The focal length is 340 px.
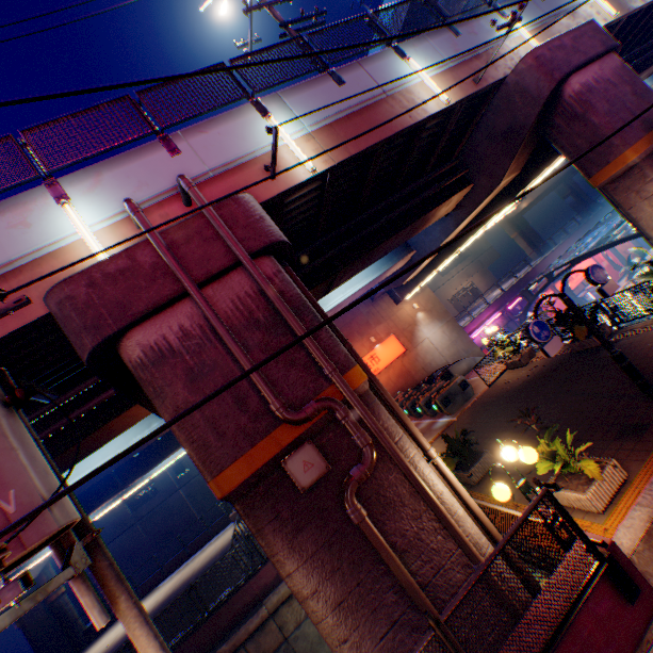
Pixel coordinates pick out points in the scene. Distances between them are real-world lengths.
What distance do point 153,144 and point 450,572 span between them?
34.0 feet

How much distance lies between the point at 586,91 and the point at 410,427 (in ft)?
38.2

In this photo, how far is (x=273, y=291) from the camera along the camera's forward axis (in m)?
6.17

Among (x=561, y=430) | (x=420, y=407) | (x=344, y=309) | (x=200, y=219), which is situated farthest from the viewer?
(x=420, y=407)

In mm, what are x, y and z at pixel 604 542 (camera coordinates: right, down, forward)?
(3761, 2922, 4620)

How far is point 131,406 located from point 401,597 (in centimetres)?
776

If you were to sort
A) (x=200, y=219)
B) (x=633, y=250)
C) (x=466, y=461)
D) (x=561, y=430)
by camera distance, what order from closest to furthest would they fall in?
1. (x=200, y=219)
2. (x=561, y=430)
3. (x=466, y=461)
4. (x=633, y=250)

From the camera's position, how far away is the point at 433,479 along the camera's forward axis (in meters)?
6.11

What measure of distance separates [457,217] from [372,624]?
1495cm

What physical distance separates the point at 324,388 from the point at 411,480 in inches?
83.2

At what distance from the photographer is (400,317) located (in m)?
26.3

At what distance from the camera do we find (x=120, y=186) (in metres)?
7.27

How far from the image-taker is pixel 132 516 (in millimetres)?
39672

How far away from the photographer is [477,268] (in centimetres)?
6058

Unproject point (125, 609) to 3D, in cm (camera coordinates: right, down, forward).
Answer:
(-197, 277, 334)

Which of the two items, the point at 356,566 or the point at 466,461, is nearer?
the point at 356,566

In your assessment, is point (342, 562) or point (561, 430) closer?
point (342, 562)

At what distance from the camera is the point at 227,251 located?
644cm

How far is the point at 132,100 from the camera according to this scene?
25.6 feet

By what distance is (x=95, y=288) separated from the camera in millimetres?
5779

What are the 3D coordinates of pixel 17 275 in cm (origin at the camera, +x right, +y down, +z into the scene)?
(-579, -96, 639)

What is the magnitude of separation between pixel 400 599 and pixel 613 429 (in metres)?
6.44

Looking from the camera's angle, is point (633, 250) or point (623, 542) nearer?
point (623, 542)
